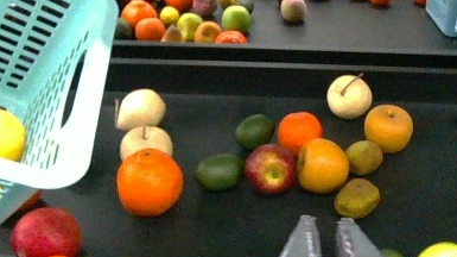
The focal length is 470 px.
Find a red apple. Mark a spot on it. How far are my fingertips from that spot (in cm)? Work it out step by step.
Where the fingertips would meet: at (321, 234), depth: about 10.0 cm
Red apple: at (272, 163), depth: about 74.3 cm
Forward = object depth - fingertip depth = 74.3 - 10.0 = 64.3 cm
Right of the fingertips: about -2.6 cm
Down from the fingertips: about 3.3 cm
Total distance = sqrt(forward^2 + right^2 + down^2) = sqrt(64.3^2 + (-2.6)^2 + 3.3^2) = 64.4 cm
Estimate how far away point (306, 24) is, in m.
1.43
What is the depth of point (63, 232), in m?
0.60
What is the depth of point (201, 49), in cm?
109.3
